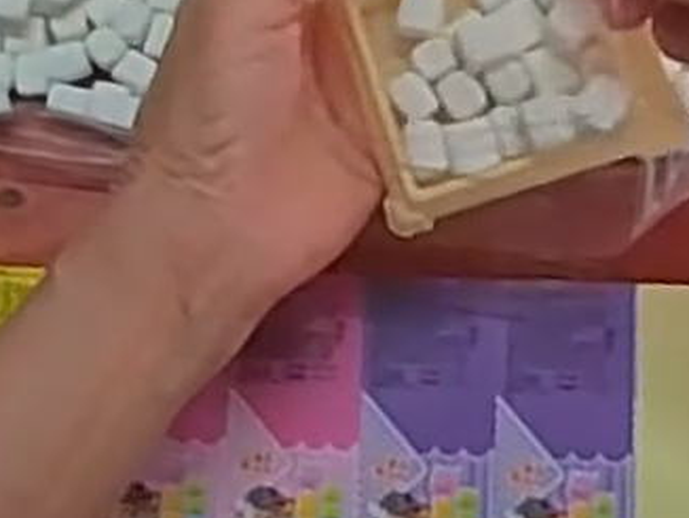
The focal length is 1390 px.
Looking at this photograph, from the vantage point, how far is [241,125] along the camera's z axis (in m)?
0.33

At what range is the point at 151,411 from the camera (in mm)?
342

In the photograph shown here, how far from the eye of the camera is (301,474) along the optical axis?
0.42 metres

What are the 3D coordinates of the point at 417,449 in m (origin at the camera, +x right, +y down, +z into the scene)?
(0.022, 0.057, 0.421)

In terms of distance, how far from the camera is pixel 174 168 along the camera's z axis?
32.5 centimetres

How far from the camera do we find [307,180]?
0.34m

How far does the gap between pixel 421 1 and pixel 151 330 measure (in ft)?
0.37

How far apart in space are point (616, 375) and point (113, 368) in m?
0.16

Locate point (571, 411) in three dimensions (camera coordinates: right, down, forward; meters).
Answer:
(0.068, 0.045, 0.422)

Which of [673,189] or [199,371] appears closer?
[199,371]

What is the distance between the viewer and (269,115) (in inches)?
13.09

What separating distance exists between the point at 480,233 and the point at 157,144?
0.13 meters

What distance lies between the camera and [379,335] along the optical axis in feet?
1.39

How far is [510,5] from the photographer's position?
360 millimetres

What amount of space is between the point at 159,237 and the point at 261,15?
0.189 ft

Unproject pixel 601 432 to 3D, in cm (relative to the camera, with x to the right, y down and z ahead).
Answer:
(7.6, 5.1, 42.0)

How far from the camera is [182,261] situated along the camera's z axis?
330 millimetres

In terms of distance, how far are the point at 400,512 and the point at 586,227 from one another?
4.02 inches

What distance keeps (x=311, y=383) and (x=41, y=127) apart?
0.12 metres

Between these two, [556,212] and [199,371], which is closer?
[199,371]
